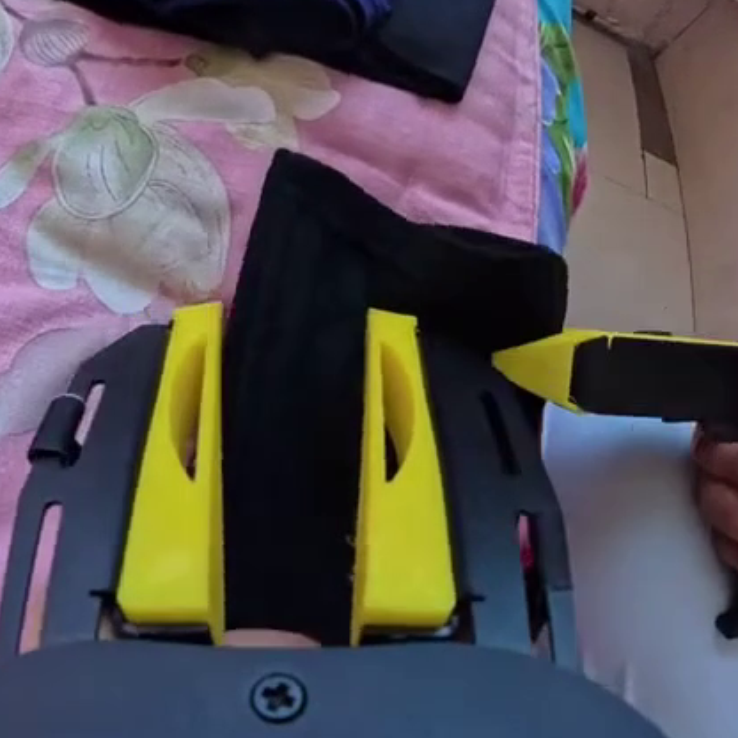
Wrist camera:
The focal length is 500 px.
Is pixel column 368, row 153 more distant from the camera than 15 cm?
yes
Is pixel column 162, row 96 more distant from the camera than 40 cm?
no
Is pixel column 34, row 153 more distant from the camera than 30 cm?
no
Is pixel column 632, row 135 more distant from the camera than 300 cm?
no
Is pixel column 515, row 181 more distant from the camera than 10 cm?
yes
